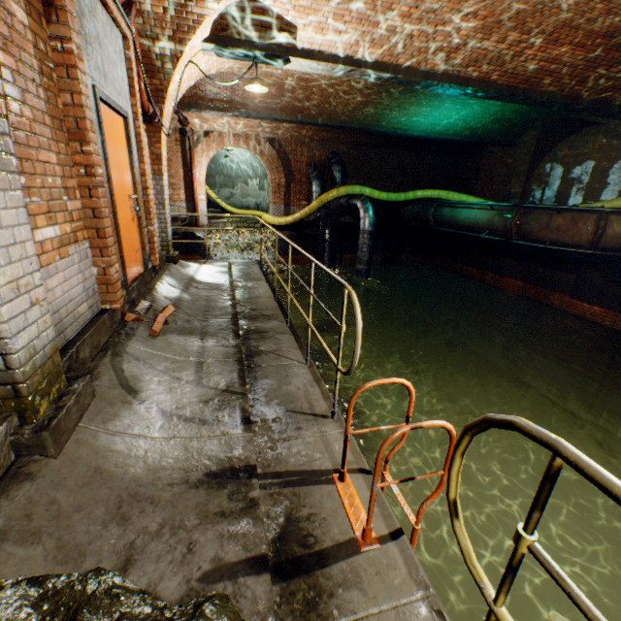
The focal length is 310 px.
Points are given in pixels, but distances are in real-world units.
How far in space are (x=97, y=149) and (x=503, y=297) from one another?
13678 mm

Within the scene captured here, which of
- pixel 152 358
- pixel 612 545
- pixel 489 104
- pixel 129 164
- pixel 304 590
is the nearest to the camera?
pixel 304 590

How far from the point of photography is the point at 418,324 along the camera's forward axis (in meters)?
17.5

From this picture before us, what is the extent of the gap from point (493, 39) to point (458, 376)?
11259mm

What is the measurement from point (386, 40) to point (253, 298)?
517 centimetres

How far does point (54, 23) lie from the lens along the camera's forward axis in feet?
8.28

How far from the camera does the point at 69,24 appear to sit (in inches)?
100

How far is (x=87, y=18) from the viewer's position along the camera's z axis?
3.12 meters

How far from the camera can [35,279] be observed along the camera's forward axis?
6.19 ft

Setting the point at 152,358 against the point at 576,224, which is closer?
the point at 152,358

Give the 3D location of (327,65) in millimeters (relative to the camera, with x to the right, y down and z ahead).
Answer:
(323, -4660, 5906)

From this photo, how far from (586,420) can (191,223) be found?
1689 cm

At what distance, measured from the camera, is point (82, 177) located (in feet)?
9.58

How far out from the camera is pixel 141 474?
2.02 m

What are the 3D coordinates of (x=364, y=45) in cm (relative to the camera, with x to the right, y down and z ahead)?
(96, -474, 555)

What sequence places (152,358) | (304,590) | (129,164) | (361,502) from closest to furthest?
(304,590) < (361,502) < (152,358) < (129,164)

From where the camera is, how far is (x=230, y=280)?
269 inches

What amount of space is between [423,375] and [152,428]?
13.0 meters

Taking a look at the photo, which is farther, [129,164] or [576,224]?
[576,224]

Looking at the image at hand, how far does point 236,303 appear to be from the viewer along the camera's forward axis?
552 cm

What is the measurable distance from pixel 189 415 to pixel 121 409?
1.68 feet

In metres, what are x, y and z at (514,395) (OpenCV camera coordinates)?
(7.60, 3.16, 11.55)

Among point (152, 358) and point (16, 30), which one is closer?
point (16, 30)
